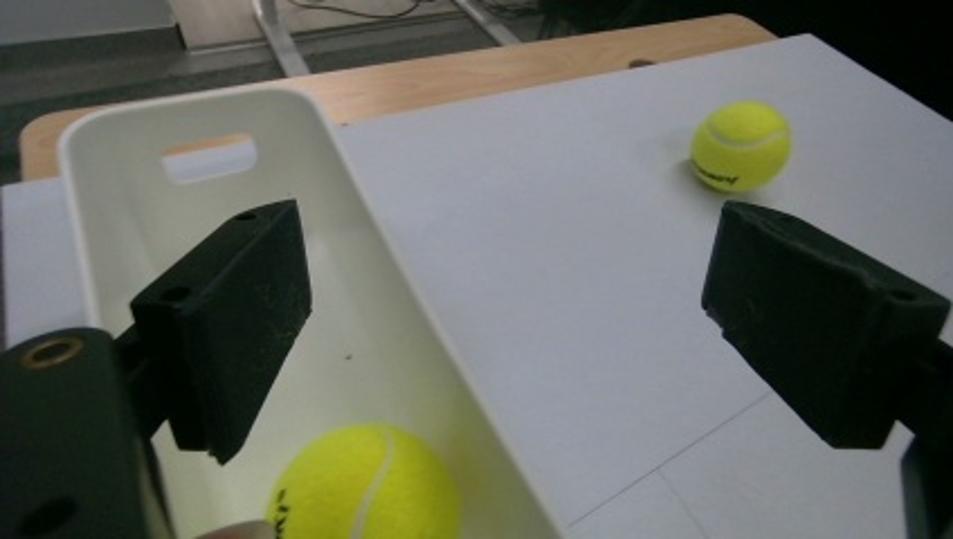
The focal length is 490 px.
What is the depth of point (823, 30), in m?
1.158
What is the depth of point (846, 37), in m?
1.113
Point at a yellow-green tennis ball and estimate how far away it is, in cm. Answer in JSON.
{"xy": [742, 135], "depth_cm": 33.6}
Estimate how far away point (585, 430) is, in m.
0.244
